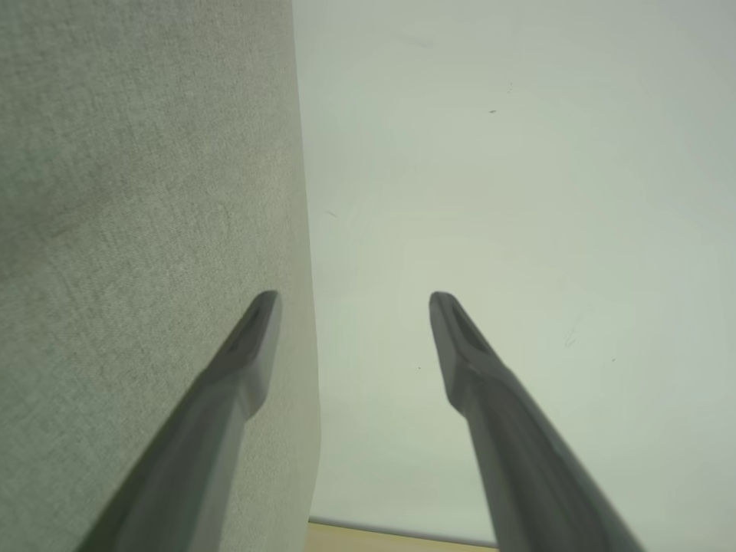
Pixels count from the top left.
Q: For point (685, 500) and point (602, 116), whose distance to the camera is larger? Reply in plain English.
A: Depth comparison of point (685, 500) and point (602, 116): the farther is point (685, 500).
Q: Depth of point (589, 280) from the viewer (centimetres)? Reply in plain English.
A: Point (589, 280) lies at roughly 69.9 centimetres from the camera.
Q: Which lies at a shorter distance from the camera: point (714, 18) or point (56, 505)? Reply in plain English.
A: Between point (714, 18) and point (56, 505), the one more in the foreground is point (56, 505).
Q: distance from point (685, 500) to point (589, 280) (centimetres)? Reply in plain English.
A: The Euclidean distance from point (685, 500) to point (589, 280) measures 76.0 centimetres.
